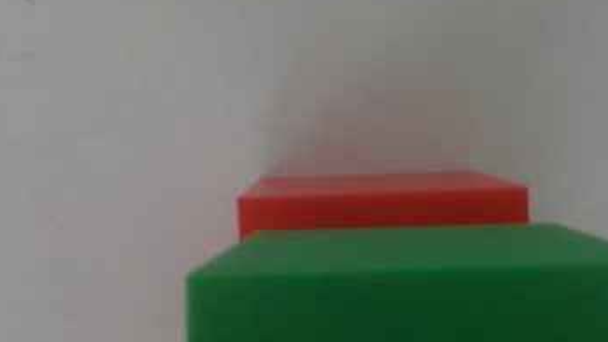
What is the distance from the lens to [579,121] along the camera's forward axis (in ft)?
0.619

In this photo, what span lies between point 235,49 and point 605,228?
0.098 m

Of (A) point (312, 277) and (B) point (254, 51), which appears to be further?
(B) point (254, 51)

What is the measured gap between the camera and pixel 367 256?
10.8 cm

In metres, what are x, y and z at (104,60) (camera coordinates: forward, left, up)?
(0.185, 0.044, 0.025)

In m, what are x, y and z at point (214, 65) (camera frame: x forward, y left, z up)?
(0.187, 0.020, 0.024)

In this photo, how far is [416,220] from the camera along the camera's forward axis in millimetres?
180

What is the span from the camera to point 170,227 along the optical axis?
0.608 ft

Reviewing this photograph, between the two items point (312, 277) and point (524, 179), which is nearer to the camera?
point (312, 277)

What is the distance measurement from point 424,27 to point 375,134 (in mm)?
28

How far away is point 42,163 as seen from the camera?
0.609ft

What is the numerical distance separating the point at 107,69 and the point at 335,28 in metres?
0.052

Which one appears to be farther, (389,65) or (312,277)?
(389,65)

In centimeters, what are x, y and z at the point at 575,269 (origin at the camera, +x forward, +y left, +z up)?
(9.7, -3.4, -1.2)

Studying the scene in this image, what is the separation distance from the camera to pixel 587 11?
0.188 m

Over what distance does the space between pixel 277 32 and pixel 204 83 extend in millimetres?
21

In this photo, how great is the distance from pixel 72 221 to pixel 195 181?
0.092 feet

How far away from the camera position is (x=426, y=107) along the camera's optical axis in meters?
0.190

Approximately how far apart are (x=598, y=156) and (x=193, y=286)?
0.128 m

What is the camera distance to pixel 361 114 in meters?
0.190

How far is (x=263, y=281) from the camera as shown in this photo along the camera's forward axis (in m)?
0.093
